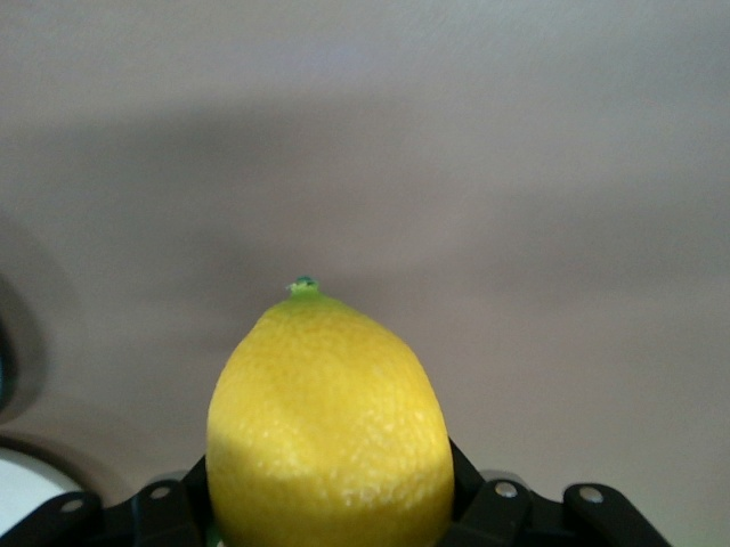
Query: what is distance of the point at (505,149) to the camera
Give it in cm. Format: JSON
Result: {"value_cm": 24.5}
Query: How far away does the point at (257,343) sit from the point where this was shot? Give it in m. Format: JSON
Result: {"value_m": 0.127}
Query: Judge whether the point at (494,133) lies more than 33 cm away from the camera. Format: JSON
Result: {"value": false}
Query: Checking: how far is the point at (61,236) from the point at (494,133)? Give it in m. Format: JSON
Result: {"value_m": 0.273}
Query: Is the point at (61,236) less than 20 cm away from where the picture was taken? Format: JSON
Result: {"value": false}
